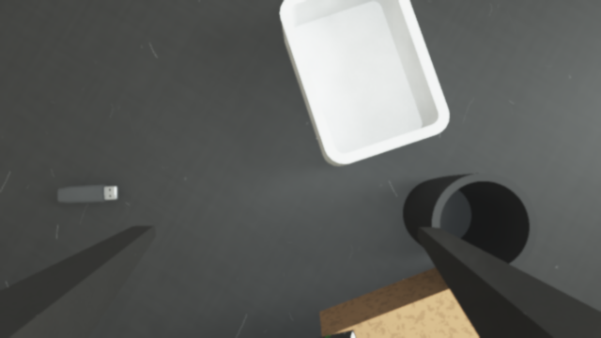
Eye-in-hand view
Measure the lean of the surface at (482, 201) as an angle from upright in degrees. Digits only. 3
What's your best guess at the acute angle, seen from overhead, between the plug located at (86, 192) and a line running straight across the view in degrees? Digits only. 3
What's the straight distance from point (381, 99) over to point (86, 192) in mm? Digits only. 182
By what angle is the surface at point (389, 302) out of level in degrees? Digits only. 90
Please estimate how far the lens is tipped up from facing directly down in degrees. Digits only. 3
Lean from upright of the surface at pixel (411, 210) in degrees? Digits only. 3
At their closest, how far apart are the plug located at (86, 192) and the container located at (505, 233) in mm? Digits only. 170
